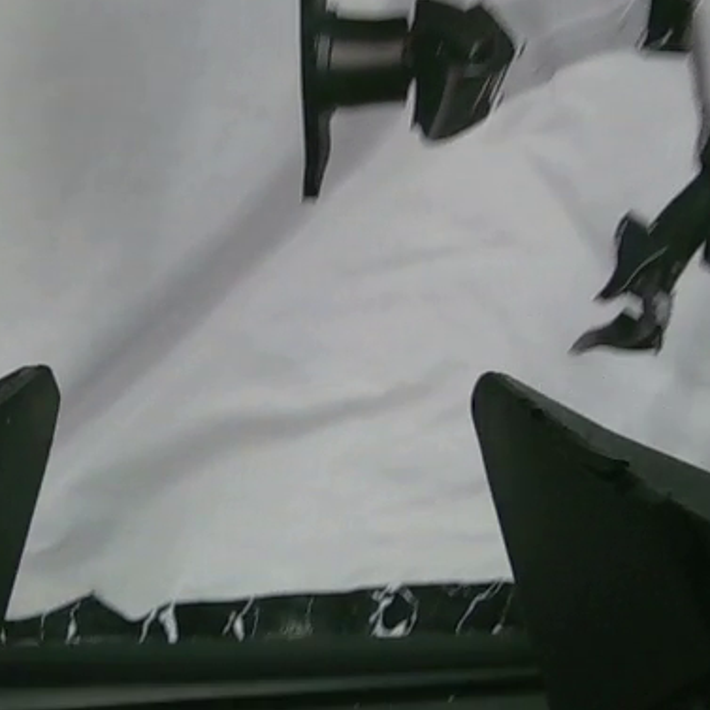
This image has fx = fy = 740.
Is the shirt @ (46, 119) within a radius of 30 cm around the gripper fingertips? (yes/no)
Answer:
yes
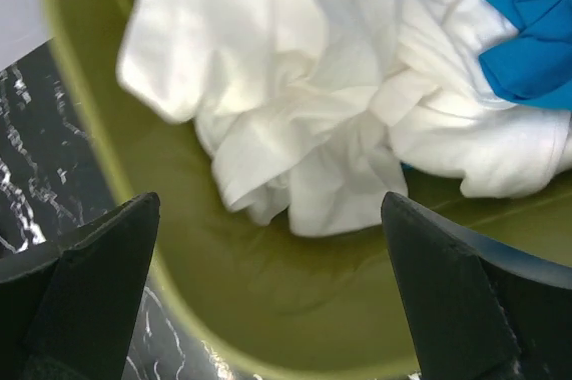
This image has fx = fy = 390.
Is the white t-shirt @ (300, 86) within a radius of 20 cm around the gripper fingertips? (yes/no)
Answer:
yes
